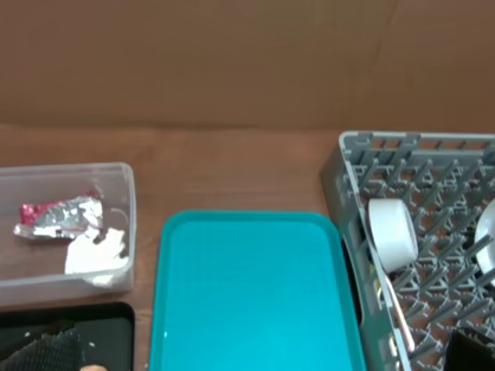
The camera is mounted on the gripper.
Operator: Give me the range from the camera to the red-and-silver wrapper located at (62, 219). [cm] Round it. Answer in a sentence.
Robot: The distance between the lens and the red-and-silver wrapper located at (62, 219) is 59 cm.
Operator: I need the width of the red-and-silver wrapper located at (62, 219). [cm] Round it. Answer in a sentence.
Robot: The width across the red-and-silver wrapper located at (62, 219) works out to 6 cm.
